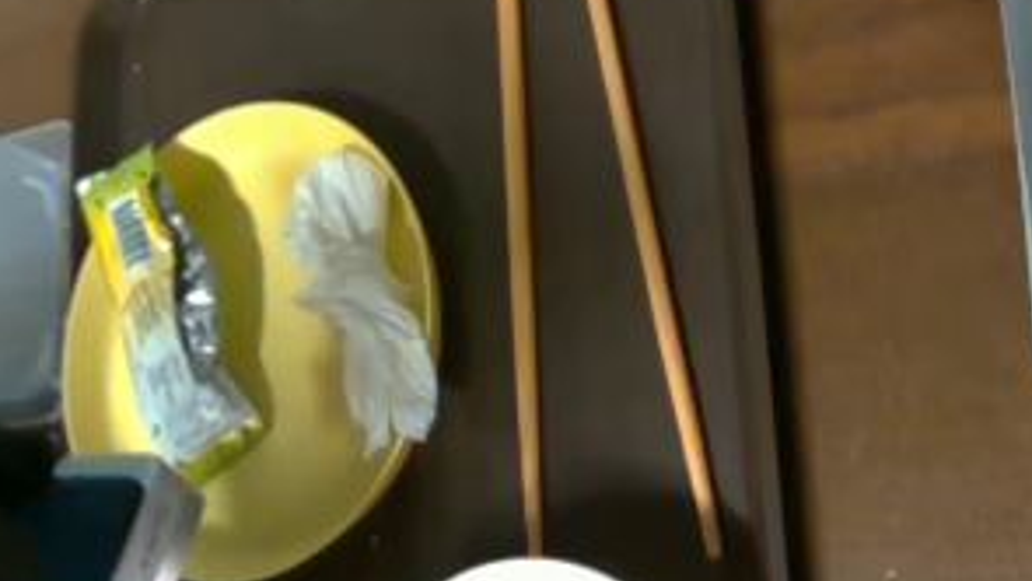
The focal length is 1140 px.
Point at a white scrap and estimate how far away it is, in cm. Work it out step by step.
Pixel: (355, 285)
Endpoints: (313, 311), (409, 291)
Size in pixels = sqrt((409 - 313)^2 + (311 - 291)^2) = 98 px
Actual size ≈ 3.4 cm
Distance from the camera = focal length * actual size / size in pixels = 1140 * 3.4 / 98 = 39.6 cm
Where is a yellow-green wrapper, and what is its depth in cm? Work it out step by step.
Pixel: (166, 309)
Endpoints: (116, 164), (217, 470)
Size in pixels = sqrt((217 - 116)^2 + (470 - 164)^2) = 322 px
Actual size ≈ 12.7 cm
Distance from the camera = focal length * actual size / size in pixels = 1140 * 12.7 / 322 = 45.0 cm
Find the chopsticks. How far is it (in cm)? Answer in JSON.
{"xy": [645, 225], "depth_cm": 36.0}
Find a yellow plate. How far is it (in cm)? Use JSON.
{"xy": [246, 362], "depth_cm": 44.6}
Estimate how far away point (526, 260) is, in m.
0.383
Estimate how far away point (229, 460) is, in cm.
44.1
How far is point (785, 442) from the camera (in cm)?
33.8
